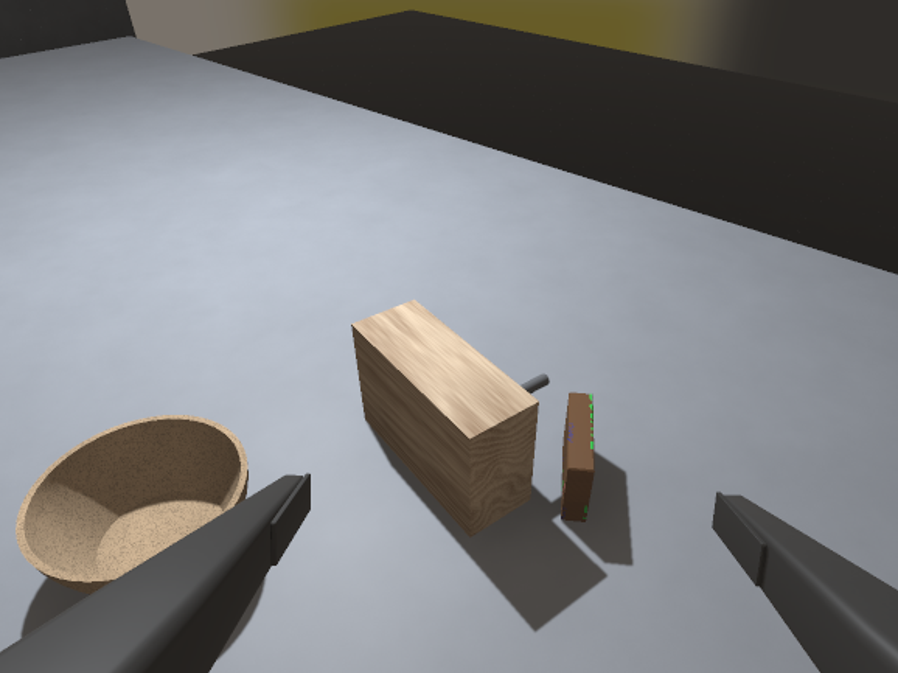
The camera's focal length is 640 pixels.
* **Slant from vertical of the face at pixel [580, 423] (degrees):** 90
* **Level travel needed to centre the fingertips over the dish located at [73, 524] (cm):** 22.0
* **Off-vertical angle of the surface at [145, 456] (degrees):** 23
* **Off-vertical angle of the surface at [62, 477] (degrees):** 12
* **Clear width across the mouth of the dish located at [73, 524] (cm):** 10.2
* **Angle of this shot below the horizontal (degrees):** 37
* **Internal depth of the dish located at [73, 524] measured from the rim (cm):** 4.3
